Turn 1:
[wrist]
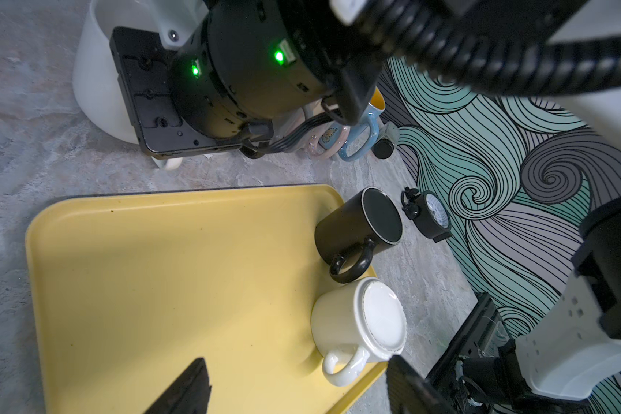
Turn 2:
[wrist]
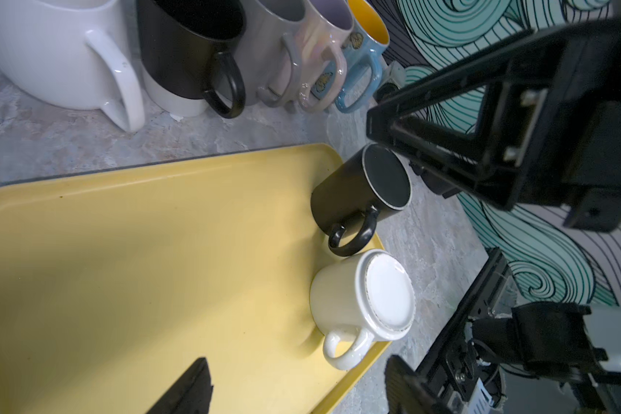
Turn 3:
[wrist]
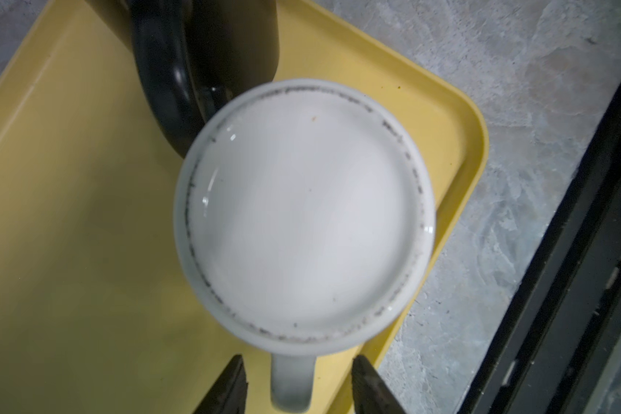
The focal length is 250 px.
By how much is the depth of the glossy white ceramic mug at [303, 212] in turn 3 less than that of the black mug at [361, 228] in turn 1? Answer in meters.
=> 0.231 m.
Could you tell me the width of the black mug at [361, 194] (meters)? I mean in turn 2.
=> Approx. 0.075 m.
